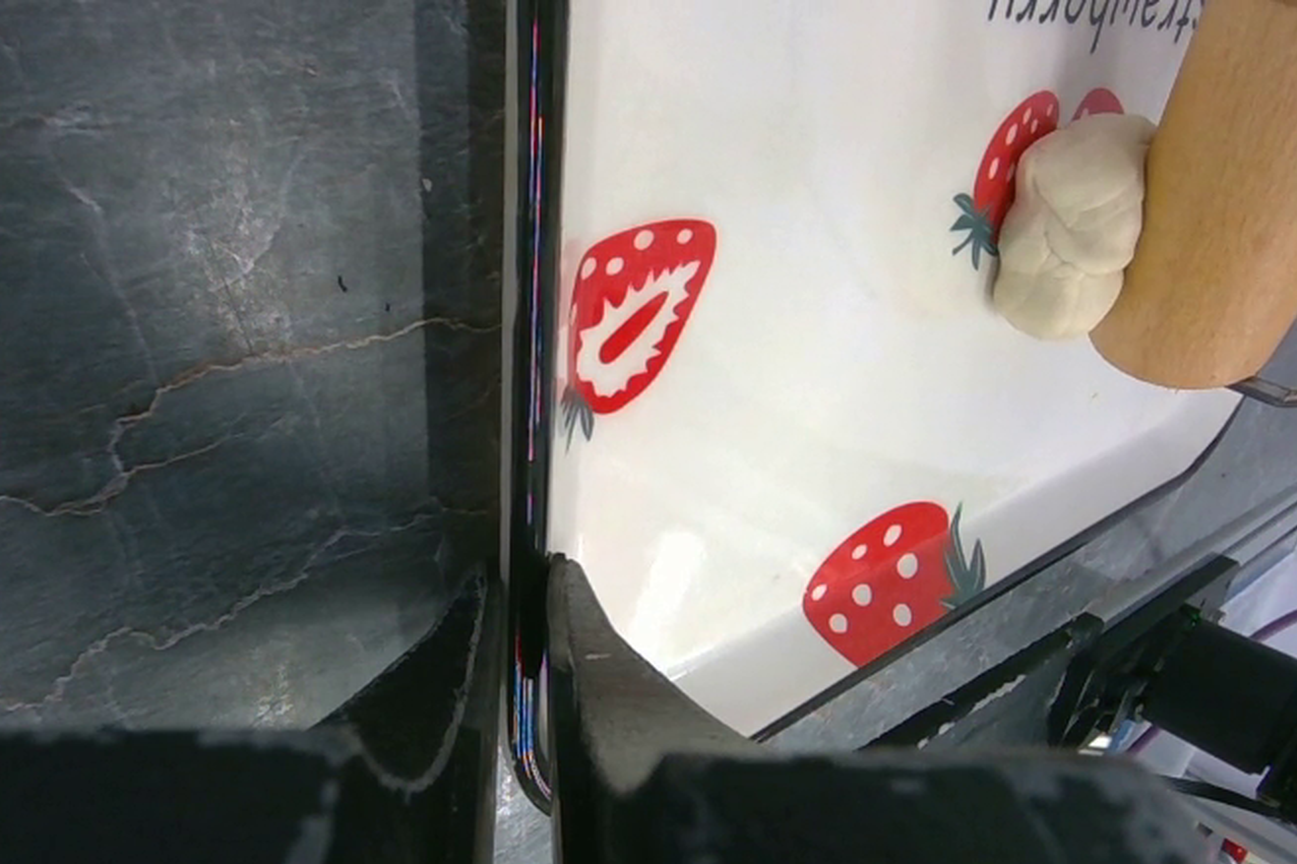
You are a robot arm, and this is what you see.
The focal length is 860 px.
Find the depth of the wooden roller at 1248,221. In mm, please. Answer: 168 mm
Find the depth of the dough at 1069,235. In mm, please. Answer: 191 mm
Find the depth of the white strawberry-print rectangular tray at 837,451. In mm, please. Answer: 201 mm
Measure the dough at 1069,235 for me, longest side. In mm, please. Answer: 50 mm
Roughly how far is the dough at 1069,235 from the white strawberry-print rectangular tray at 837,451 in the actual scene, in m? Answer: 0.07 m
